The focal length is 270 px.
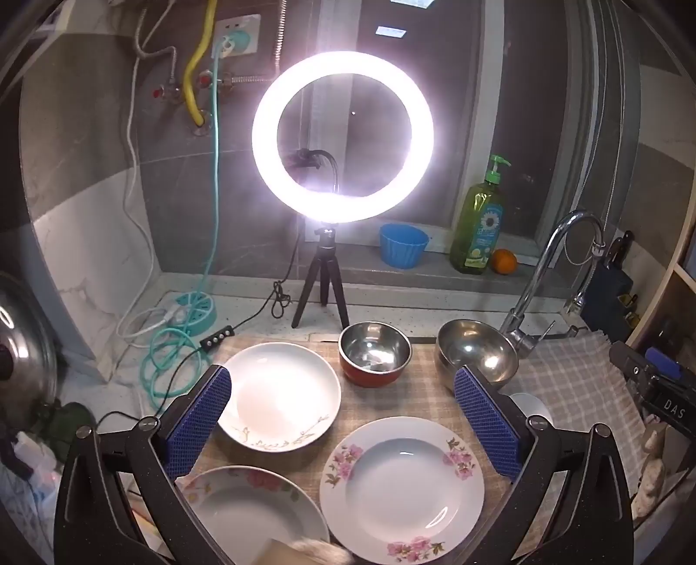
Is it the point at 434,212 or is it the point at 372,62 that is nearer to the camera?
the point at 372,62

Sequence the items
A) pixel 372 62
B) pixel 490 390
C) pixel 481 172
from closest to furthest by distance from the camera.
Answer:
1. pixel 490 390
2. pixel 372 62
3. pixel 481 172

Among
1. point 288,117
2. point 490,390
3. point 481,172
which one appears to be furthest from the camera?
point 481,172

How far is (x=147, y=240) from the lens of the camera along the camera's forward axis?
482 millimetres

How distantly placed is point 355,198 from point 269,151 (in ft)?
0.471

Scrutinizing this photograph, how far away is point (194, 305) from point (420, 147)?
51.6 centimetres

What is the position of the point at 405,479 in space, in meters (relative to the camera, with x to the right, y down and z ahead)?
(0.078, 0.239, 0.266)

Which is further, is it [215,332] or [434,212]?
[434,212]

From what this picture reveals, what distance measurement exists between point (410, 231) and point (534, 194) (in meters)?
0.441

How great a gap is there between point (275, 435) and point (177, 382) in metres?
0.213

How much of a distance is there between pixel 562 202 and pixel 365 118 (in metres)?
0.665

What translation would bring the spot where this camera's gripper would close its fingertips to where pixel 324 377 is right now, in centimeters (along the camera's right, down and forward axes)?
(-2.8, 9.5, 24.3)

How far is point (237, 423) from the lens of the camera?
0.997ft

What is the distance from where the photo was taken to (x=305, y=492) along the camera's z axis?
0.249 m

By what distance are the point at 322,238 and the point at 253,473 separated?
13.91 inches

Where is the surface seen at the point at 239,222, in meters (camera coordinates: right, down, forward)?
(-0.209, -0.133, 0.497)

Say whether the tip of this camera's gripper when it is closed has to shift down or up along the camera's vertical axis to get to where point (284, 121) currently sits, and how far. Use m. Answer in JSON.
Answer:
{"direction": "up", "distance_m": 0.315}

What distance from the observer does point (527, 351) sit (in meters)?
0.424

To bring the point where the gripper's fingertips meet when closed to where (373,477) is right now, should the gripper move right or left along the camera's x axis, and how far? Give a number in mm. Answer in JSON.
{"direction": "right", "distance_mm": 37}

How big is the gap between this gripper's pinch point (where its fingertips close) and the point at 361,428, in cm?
22.5

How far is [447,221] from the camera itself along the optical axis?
25.45 inches

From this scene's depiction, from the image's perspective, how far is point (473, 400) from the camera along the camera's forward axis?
86 millimetres

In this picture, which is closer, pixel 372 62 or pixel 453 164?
pixel 372 62

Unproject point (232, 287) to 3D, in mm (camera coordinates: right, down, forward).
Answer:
(-251, -3, 570)

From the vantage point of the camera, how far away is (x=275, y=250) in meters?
0.535

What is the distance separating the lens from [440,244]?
656mm

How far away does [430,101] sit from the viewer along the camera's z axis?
1.543 ft
